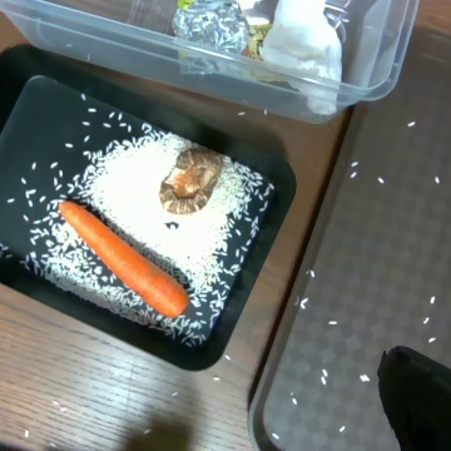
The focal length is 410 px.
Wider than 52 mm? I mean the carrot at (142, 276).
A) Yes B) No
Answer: B
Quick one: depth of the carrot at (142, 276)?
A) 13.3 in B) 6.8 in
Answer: A
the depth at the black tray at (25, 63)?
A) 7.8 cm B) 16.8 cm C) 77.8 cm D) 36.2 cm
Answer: D
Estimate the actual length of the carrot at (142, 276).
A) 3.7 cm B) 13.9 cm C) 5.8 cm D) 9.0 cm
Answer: B
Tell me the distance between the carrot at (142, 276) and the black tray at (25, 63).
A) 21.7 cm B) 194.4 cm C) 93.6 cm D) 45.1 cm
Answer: A
